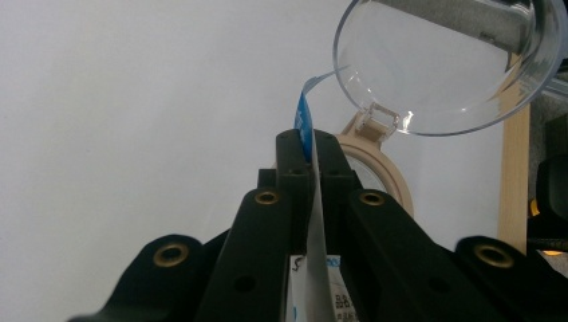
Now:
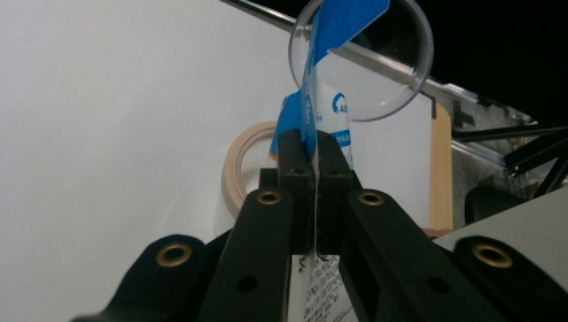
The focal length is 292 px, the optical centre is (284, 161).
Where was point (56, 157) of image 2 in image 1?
[89, 172]
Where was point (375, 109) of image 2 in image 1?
[453, 120]
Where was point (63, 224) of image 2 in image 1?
[106, 244]
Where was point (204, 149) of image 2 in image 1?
[237, 147]
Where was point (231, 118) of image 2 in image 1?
[264, 105]
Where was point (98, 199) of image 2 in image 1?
[135, 214]
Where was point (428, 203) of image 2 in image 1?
[498, 188]
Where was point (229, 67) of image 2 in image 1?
[257, 40]
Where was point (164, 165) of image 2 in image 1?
[197, 170]
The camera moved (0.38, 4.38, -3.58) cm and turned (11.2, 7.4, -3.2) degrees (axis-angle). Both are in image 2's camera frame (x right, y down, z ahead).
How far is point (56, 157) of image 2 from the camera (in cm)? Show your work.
Same point in image 1: (89, 172)
Lens distortion: small
Without the rotation = (89, 172) rotated by (-11.2, -7.4, 3.2) degrees = (21, 221)
Disparity in y = 221 - 157 = 64 px
Pixels from centre = 221 - 161 = 60 px
Depth = (focal length * move down - pixels from centre * move ahead) / disparity = (292 * 4.38 - 60 * (-3.58)) / 64 = (1278.96 - (-214.8)) / 64 = 1493.76 / 64 = 23.3 cm
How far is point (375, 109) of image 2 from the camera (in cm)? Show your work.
Same point in image 1: (453, 120)
Lens distortion: small
Without the rotation = (453, 120) rotated by (-11.2, -7.4, 3.2) degrees = (405, 186)
Disparity in y = 186 - 109 = 77 px
Pixels from centre = 186 - 161 = 25 px
Depth = (focal length * move down - pixels from centre * move ahead) / disparity = (292 * 4.38 - 25 * (-3.58)) / 77 = (1278.96 - (-89.5)) / 77 = 1368.46 / 77 = 17.8 cm
